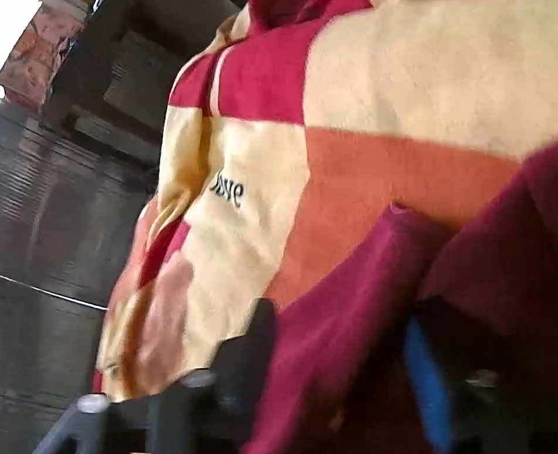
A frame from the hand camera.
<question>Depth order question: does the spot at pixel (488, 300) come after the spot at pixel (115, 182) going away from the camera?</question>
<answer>No</answer>
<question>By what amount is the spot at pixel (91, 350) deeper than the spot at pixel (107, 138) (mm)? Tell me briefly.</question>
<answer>Roughly 305 millimeters farther from the camera.</answer>
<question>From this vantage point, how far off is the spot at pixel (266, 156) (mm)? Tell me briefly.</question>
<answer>About 221 millimeters.</answer>
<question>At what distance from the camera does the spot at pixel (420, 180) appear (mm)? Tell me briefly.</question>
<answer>133 millimeters from the camera.</answer>
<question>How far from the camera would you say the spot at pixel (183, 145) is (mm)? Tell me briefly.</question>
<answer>302 millimeters.</answer>
